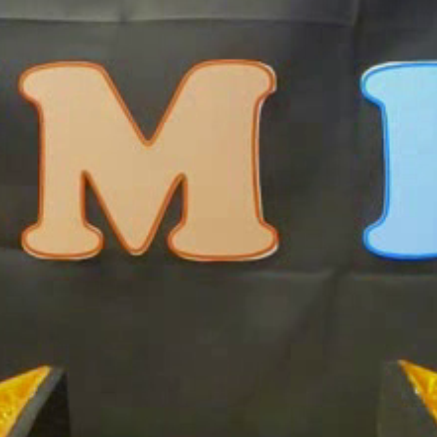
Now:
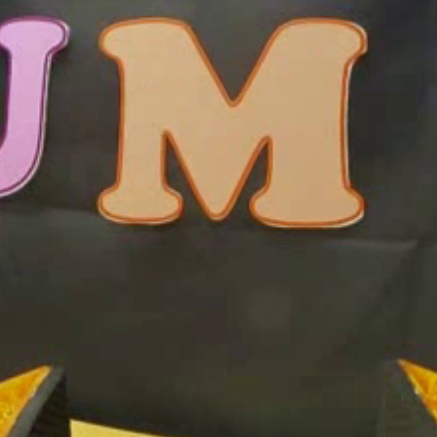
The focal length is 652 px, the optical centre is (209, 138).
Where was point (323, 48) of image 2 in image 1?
[234, 88]
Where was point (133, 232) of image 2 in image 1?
[56, 267]
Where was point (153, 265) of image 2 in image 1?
[76, 299]
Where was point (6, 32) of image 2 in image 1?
out of view
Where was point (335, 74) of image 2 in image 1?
[245, 112]
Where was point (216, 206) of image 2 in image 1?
[135, 241]
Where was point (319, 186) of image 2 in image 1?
[233, 221]
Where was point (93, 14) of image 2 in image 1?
[14, 58]
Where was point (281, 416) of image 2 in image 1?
out of view
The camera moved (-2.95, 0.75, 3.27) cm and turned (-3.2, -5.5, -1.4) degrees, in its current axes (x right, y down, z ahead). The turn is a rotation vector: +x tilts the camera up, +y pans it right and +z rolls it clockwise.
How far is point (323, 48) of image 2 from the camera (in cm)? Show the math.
Same point in image 1: (234, 88)
Lens distortion: too large to triangulate
Estimated depth ≈ 83.8 cm
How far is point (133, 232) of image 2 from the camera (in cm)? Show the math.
Same point in image 1: (56, 267)
Lens distortion: too large to triangulate
Estimated depth ≈ 85.2 cm
